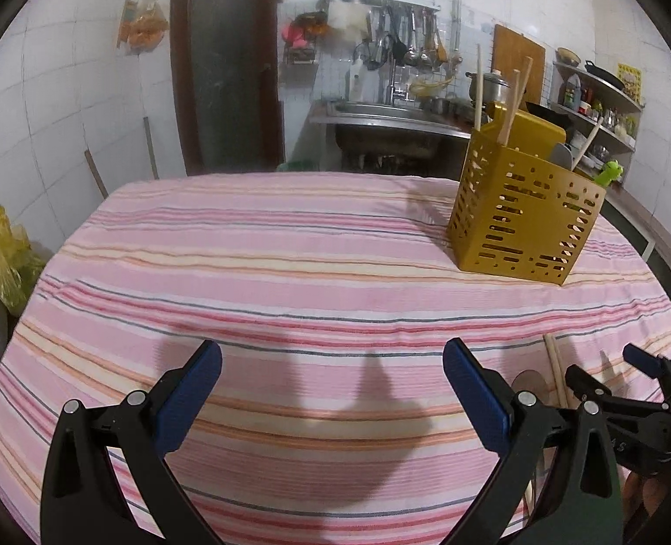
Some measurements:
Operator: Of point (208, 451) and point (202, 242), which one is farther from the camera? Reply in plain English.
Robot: Point (202, 242) lies farther out.
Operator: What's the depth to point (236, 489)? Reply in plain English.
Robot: That's 10.4 centimetres.
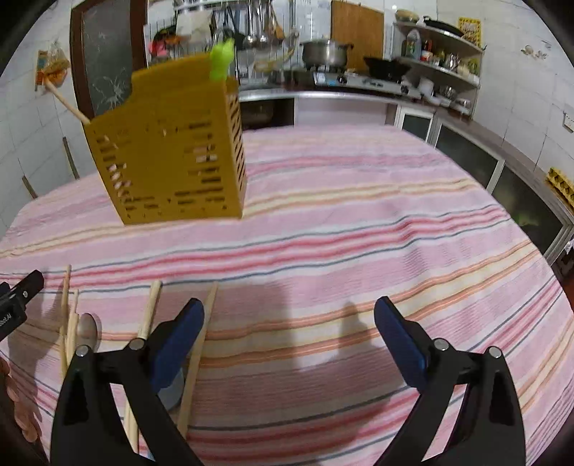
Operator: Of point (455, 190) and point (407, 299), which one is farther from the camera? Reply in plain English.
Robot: Point (455, 190) lies farther out.
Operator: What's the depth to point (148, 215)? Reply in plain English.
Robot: That's 20.4 centimetres.
